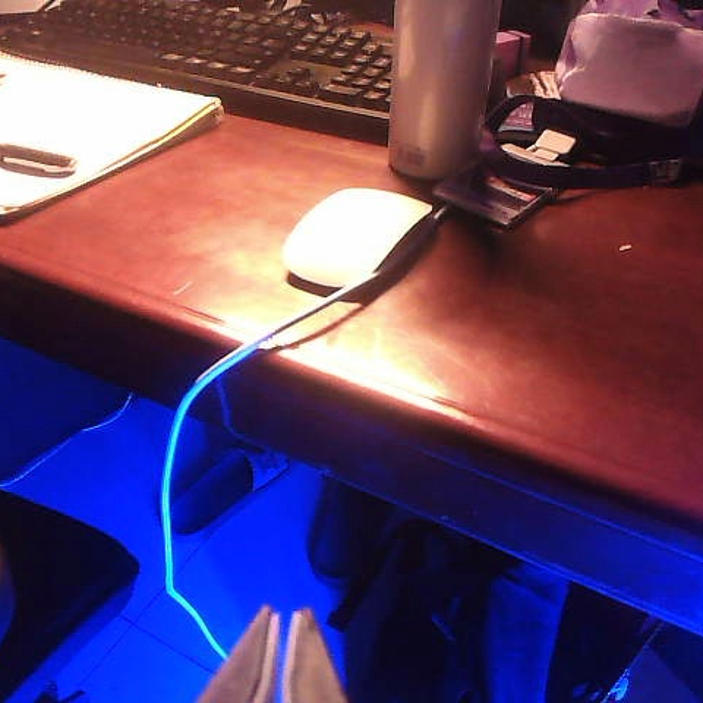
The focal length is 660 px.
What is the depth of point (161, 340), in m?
0.338
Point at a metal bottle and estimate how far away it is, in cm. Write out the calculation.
Position in the image: (444, 81)
Endpoints: (392, 87), (488, 92)
Size in pixels = √((488 − 392)² + (92 − 87)²) = 96 px
Actual size ≈ 6.4 cm
Depth = focal length × actual size / size in pixels = 660 × 6.4 / 96 = 44.0 cm
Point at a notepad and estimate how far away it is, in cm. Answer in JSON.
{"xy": [32, 123], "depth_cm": 51.4}
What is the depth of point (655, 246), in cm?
39.4
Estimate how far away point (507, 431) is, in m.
0.275
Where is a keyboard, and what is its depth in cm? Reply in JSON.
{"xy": [237, 50], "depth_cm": 60.5}
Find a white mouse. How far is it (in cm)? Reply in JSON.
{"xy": [356, 236], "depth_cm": 37.7}
